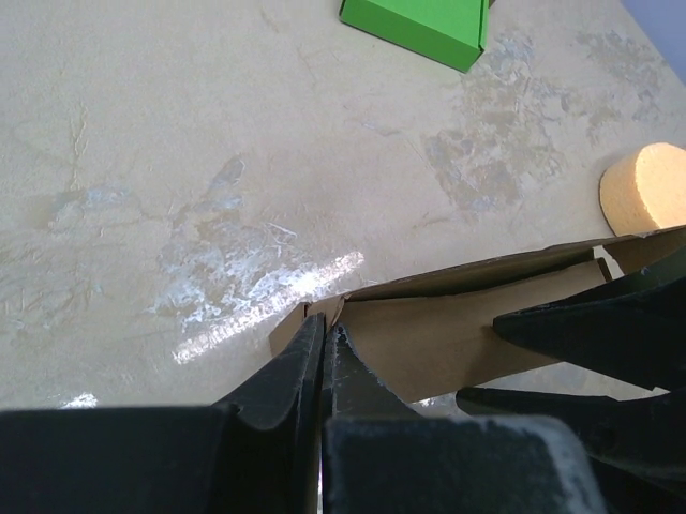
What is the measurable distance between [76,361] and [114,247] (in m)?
0.066

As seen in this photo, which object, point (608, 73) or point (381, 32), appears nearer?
point (381, 32)

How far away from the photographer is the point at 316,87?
325 mm

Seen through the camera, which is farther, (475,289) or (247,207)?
(247,207)

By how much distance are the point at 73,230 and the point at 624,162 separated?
43.6cm

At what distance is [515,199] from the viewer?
353 millimetres

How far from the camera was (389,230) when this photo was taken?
30.5cm

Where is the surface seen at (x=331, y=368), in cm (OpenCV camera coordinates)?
(-0.4, 2.5, 9.8)

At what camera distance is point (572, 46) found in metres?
0.448

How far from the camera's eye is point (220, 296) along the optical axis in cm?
25.4

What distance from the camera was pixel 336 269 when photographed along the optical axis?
0.283m

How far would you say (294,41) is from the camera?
332 millimetres

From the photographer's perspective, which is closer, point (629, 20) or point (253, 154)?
point (253, 154)

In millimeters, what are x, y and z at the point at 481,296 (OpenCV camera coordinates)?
(68, 18, 216)

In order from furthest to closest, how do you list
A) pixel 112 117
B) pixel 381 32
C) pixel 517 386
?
1. pixel 381 32
2. pixel 517 386
3. pixel 112 117

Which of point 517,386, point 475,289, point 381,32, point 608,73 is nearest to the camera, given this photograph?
point 475,289

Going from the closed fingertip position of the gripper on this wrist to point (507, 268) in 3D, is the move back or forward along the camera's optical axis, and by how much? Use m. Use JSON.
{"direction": "forward", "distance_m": 0.070}

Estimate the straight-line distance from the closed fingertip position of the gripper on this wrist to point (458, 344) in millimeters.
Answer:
79

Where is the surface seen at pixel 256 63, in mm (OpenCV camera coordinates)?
(-71, -149, 314)

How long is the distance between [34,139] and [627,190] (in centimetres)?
44.2

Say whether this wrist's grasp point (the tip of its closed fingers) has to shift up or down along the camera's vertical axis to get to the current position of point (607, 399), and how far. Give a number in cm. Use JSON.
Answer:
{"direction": "down", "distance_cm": 1.8}

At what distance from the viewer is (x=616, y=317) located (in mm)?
154

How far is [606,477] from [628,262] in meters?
0.122

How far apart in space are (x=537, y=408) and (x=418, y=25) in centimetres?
32.3

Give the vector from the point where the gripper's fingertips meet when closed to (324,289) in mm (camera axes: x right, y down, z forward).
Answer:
(-9, -5, 128)

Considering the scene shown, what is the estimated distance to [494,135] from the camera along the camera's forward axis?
36.9 cm

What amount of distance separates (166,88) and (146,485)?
0.310 m
